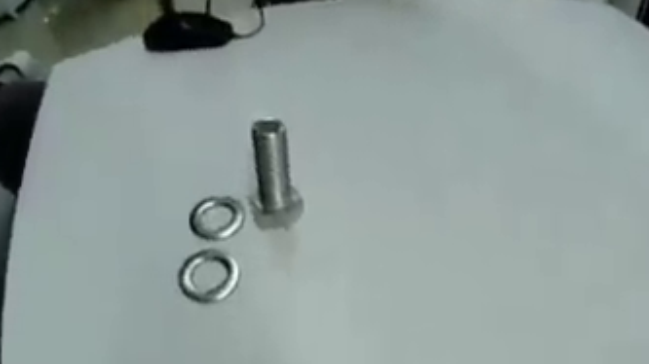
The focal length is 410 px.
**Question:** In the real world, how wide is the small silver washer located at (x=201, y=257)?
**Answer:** 3.5 centimeters

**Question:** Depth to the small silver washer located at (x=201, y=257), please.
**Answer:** Around 24.4 centimeters.

